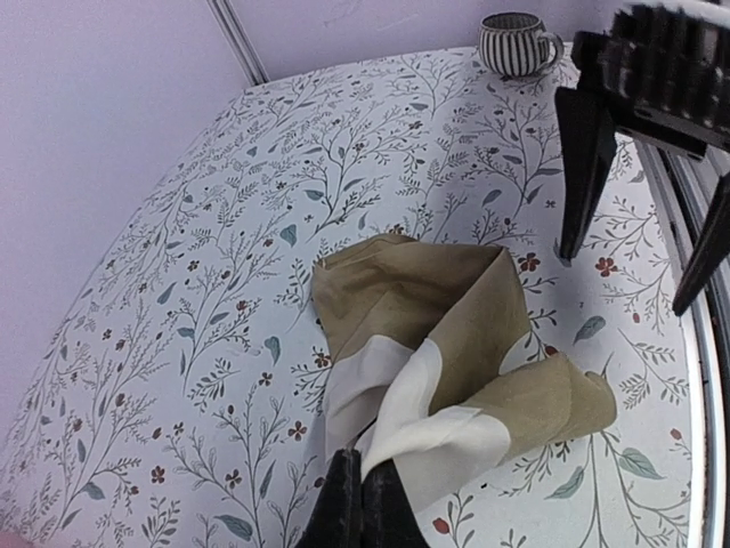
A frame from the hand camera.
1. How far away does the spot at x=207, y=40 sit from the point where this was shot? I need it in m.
Around 0.667 m.
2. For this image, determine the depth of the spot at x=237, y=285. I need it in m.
Around 0.372 m.
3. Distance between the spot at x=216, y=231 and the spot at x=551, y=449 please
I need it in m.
Around 0.410 m.
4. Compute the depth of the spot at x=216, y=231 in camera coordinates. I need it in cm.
Around 44.5 cm.
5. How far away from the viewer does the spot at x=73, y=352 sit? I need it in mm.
Around 398 mm.
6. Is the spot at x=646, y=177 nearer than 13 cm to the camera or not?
No.
